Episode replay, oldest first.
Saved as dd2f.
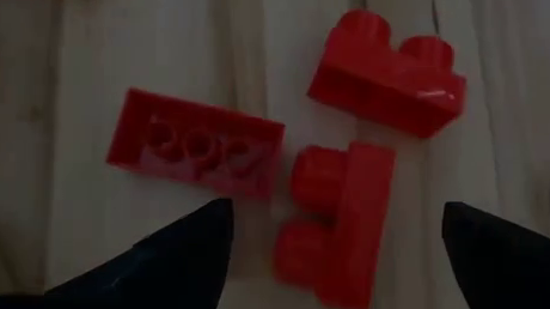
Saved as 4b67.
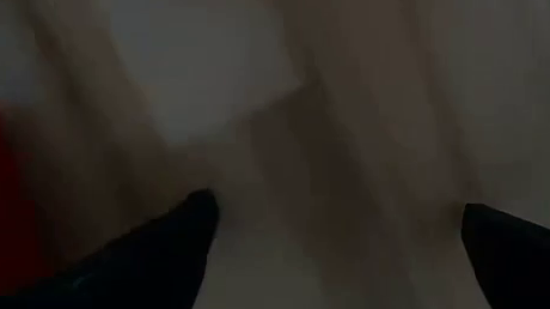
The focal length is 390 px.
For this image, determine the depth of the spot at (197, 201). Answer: 10.5 cm
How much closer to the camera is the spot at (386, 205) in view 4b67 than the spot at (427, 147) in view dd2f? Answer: 7.9 cm
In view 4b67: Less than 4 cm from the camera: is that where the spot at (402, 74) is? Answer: no
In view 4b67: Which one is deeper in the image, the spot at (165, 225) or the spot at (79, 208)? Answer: the spot at (79, 208)
